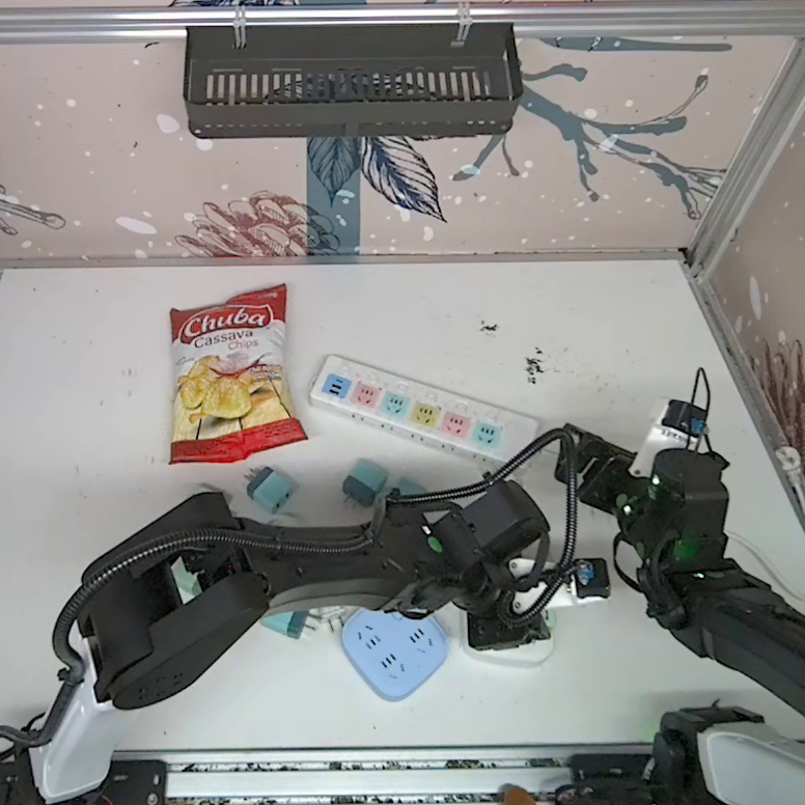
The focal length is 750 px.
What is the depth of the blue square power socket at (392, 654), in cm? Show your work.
Edge pixels: (341, 648), (444, 661)
Real span ≈ 11.2 cm
Span in pixels = √((444 − 341)² + (661 − 648)²) = 104 px
Depth = focal length × real span ÷ span in pixels = 750 × 11.2 ÷ 104 = 80.8 cm
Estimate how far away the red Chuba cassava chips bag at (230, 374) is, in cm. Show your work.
Edge pixels: (170, 384), (289, 365)
Real span ≈ 16.6 cm
Span in pixels = √((289 − 170)² + (384 − 365)²) = 121 px
Depth = focal length × real span ÷ span in pixels = 750 × 16.6 ÷ 121 = 102.9 cm
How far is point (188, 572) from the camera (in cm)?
54.1
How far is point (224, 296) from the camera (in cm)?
118.4
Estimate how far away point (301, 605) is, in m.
0.554
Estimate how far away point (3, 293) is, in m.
1.213
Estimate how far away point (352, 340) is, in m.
1.123
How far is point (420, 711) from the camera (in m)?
0.809
